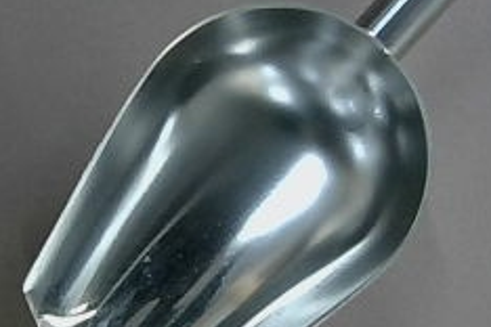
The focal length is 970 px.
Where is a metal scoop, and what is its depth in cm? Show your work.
Location: (252, 187)
Edge pixels: (220, 15), (427, 157)
Apparent size = sqrt((427 - 220)**2 + (157 - 15)**2) = 251 px
True size ~ 7.7 cm
Depth = focal length * true size / apparent size = 970 * 7.7 / 251 = 29.8 cm
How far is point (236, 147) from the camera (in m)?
0.312
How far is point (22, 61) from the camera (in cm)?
34.6
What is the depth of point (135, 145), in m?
0.309
